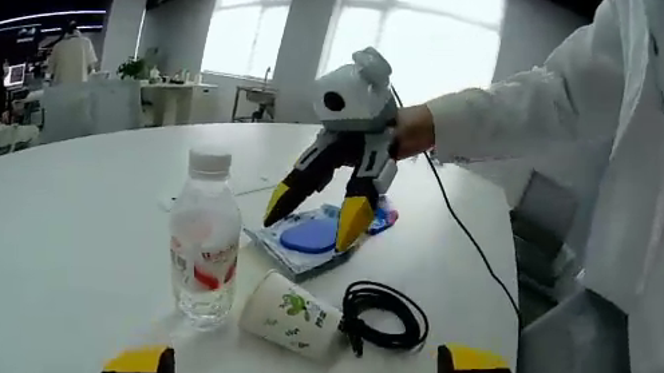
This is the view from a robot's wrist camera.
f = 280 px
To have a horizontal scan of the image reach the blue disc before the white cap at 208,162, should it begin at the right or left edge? Right.
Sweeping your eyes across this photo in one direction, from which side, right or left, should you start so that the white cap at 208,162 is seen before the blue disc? Left.
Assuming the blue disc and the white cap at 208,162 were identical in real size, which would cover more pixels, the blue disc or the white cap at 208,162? The white cap.
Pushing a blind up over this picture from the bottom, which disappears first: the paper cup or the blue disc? The paper cup.
